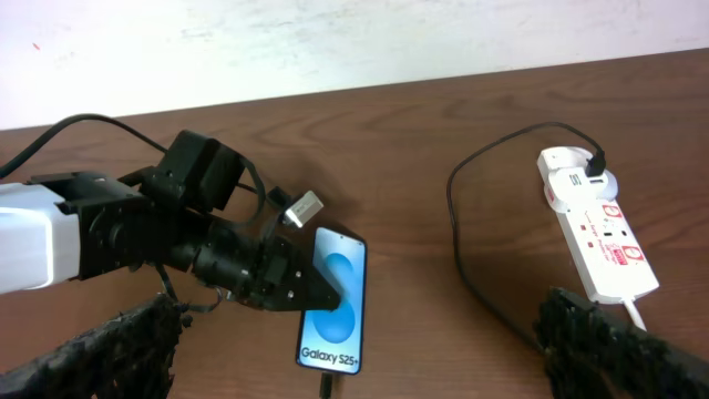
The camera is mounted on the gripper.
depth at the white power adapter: 37.5 cm
